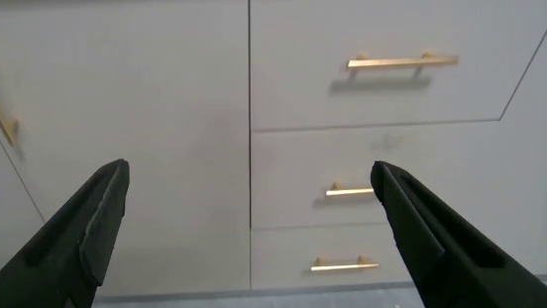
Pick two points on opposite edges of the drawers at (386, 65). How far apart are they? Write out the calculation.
Actual span ≈ 38.0 cm
Endpoints: (252, 65), (526, 65)
Span in pixels = 526 - 252 = 274 px
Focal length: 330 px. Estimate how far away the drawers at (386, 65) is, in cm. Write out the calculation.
Depth = focal length × actual span / span in pixels = 330 × 38.0 / 274 = 45.8 cm
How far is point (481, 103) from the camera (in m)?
0.482
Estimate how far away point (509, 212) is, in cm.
62.5
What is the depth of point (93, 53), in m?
0.413
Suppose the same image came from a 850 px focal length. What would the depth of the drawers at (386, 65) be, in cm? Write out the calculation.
Depth = focal length × actual span / span in pixels = 850 × 38.0 / 274 = 117.9 cm
